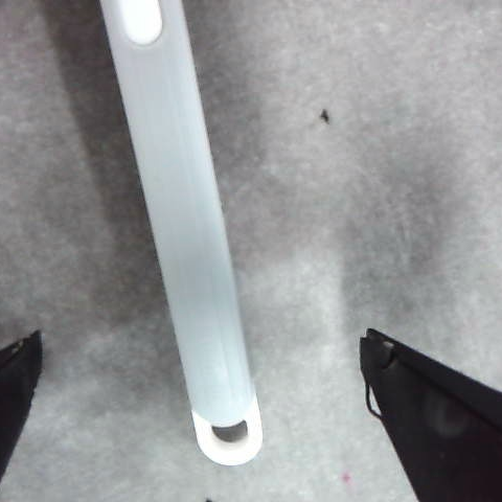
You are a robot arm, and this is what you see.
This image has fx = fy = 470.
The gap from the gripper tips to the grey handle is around 3.5 cm.
